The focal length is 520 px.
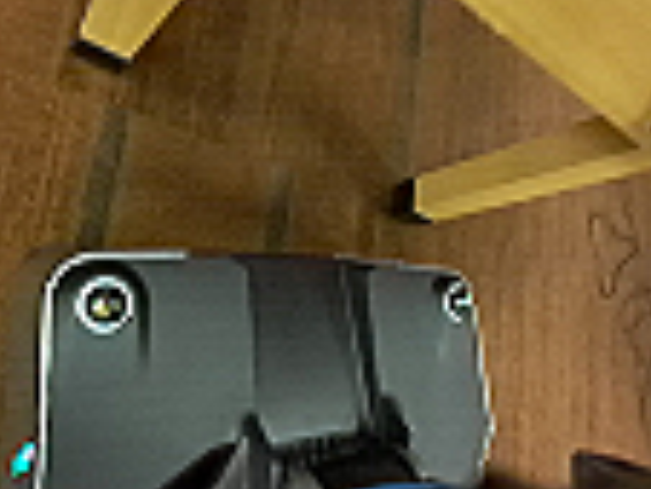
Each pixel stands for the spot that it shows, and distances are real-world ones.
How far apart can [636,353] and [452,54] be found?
3.773 ft

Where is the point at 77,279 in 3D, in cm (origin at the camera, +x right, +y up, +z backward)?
(-24.9, -3.5, -52.4)

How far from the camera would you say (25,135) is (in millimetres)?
761

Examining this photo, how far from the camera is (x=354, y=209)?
1101 millimetres

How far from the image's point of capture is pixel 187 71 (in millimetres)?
919

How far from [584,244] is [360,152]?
884 mm

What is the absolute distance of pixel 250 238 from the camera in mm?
954

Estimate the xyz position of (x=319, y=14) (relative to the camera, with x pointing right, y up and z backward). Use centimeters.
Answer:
(-1.3, 49.1, -110.9)

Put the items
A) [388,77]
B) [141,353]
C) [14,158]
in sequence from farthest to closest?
[388,77] → [14,158] → [141,353]

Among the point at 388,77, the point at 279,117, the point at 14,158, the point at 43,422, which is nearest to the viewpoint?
the point at 43,422

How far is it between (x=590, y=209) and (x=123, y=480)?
1.567 meters

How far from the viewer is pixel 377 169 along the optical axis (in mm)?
1152

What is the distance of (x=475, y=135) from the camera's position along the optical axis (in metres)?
1.369

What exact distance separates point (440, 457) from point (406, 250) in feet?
1.687

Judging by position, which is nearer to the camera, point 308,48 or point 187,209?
point 187,209

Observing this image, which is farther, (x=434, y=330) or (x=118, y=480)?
(x=434, y=330)

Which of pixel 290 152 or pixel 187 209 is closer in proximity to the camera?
pixel 187 209

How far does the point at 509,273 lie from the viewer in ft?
4.517

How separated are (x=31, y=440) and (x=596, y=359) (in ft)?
5.061

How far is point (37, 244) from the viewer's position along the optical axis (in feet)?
2.473

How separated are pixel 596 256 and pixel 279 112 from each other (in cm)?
115.6

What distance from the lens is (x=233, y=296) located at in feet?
2.022

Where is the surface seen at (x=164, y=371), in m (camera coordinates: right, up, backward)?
(-0.171, -0.135, -0.554)
